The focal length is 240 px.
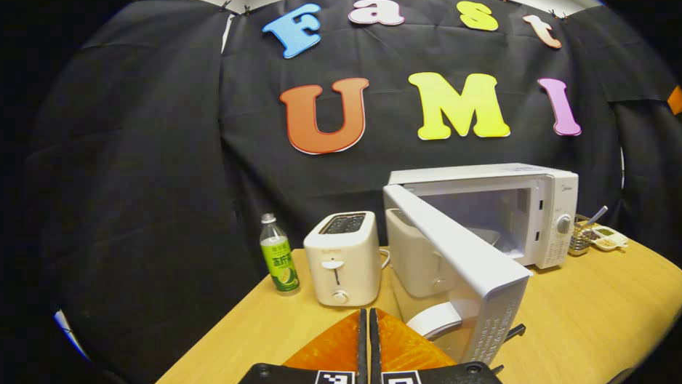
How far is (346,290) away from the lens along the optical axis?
1.241 ft

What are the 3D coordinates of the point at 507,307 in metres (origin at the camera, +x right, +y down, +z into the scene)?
(0.085, 0.068, 0.084)

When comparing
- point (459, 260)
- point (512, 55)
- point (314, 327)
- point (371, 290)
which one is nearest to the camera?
point (459, 260)

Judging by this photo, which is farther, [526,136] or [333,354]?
[526,136]

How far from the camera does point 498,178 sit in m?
0.337

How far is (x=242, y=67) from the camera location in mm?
734

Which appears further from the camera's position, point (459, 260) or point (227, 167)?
point (227, 167)

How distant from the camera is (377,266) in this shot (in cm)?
43.2

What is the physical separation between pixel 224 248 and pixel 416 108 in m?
0.830

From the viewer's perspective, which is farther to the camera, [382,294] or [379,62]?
[379,62]

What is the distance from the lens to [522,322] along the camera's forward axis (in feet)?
0.726

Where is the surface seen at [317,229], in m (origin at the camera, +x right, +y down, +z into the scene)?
(-0.048, 0.084, 0.457)

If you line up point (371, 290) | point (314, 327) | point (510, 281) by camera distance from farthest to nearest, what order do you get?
1. point (371, 290)
2. point (314, 327)
3. point (510, 281)

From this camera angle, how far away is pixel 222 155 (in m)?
0.740

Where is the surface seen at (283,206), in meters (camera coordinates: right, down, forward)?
(-0.196, 0.055, 0.768)

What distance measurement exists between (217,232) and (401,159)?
66.2 centimetres

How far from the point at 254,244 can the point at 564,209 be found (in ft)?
3.031

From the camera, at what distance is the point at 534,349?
0.157 m

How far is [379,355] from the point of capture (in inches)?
3.08

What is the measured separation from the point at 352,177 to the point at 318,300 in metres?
0.448

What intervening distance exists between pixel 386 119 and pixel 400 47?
34.5 cm

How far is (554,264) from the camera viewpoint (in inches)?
12.25

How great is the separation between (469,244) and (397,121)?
0.661m
